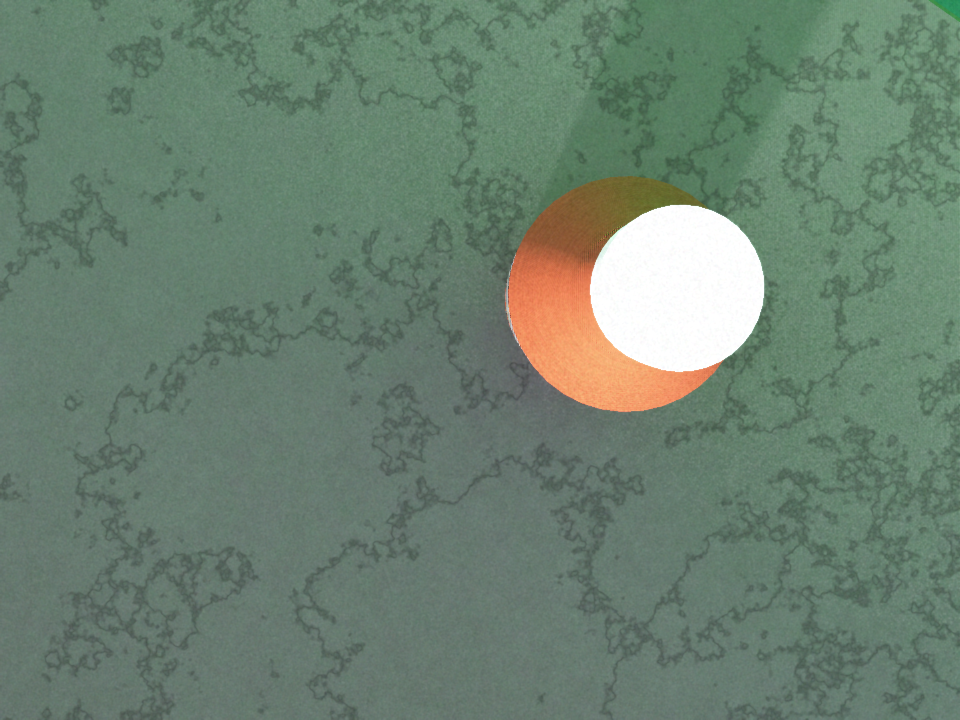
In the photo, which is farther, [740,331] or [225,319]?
[225,319]

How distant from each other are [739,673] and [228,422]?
21.0 centimetres

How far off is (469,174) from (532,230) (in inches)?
5.71

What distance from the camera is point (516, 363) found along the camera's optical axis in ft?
1.499

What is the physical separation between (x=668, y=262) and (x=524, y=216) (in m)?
0.233

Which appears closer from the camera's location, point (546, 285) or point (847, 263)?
point (546, 285)

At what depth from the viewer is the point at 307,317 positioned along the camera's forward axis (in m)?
0.457

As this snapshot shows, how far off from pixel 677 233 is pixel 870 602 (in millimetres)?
282

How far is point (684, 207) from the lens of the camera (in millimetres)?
224

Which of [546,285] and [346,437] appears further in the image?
[346,437]

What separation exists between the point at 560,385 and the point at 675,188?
0.189 feet

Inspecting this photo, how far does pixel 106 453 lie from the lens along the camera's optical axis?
0.460 m

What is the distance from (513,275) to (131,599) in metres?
0.229

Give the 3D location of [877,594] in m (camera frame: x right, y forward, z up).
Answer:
(0.146, 0.459, -0.086)

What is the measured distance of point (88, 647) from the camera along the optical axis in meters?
0.463

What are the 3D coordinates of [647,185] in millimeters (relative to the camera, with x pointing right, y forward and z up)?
(41, 309, 43)

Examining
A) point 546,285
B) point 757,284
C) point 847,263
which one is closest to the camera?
point 757,284

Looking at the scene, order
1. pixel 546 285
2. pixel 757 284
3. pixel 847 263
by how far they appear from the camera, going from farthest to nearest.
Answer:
1. pixel 847 263
2. pixel 546 285
3. pixel 757 284

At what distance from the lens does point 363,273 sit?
1.497 ft

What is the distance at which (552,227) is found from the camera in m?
0.304

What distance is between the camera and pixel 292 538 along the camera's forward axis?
46.1 centimetres

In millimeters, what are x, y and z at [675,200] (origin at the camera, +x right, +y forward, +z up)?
(47, 302, 39)

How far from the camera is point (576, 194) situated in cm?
31.2
